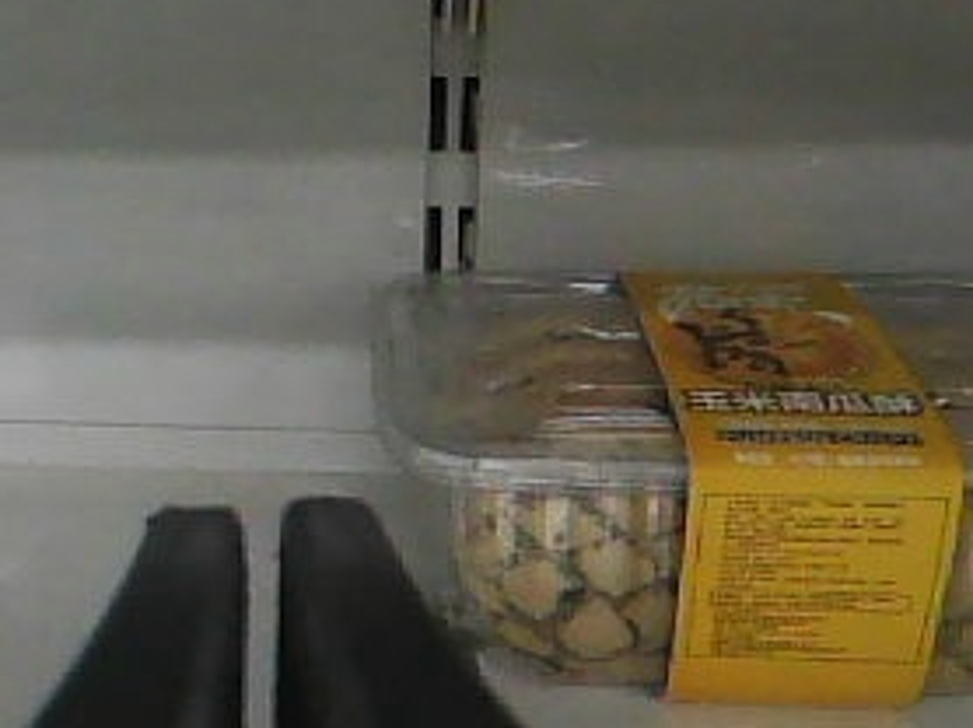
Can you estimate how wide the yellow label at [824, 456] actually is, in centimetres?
approximately 7 cm
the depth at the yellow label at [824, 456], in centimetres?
approximately 47 cm
